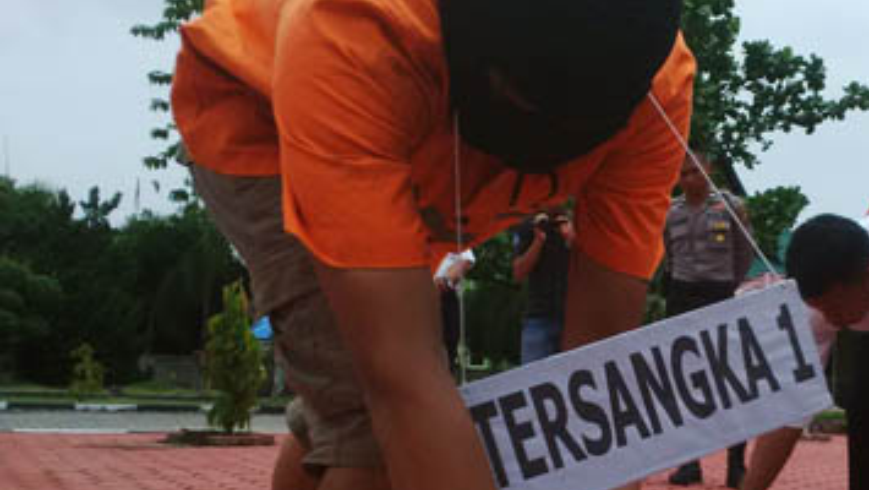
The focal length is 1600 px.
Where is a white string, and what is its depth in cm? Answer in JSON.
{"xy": [458, 251], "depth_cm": 253.6}
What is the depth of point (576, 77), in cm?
224.0
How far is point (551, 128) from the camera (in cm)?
232.3
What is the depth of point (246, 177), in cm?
265.6
